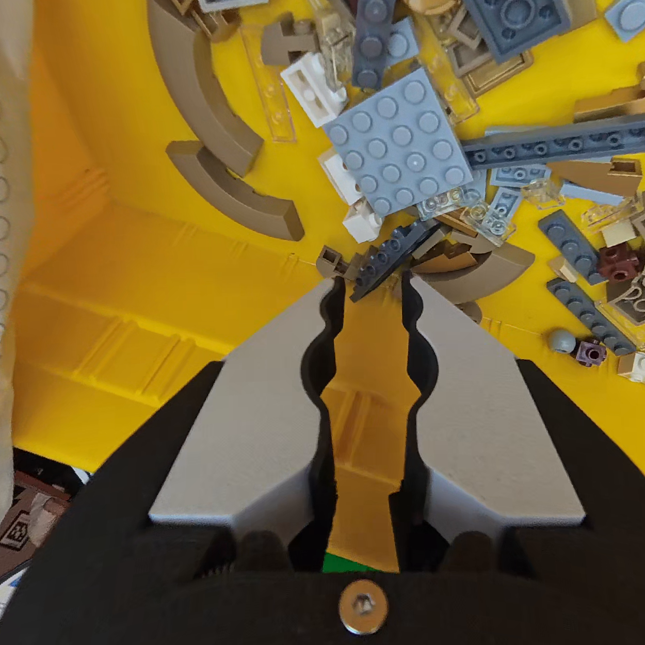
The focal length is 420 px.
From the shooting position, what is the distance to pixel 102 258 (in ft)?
0.589

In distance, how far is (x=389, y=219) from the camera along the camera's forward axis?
147 mm

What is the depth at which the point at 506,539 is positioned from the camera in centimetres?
6.0

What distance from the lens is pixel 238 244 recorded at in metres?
0.185

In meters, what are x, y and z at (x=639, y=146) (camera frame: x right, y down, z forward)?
(0.072, -0.040, 0.084)

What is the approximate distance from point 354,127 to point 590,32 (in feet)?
0.191

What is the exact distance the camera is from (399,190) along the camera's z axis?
0.397 ft

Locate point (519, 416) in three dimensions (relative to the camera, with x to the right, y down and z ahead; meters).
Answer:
(0.038, 0.018, 0.076)

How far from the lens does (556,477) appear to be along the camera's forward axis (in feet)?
0.213

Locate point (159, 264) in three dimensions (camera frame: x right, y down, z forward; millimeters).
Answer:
(-64, -24, 179)

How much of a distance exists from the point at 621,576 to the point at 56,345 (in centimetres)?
17.4

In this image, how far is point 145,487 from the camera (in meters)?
0.073

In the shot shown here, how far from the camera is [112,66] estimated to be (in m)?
0.140

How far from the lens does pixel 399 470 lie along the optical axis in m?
0.141
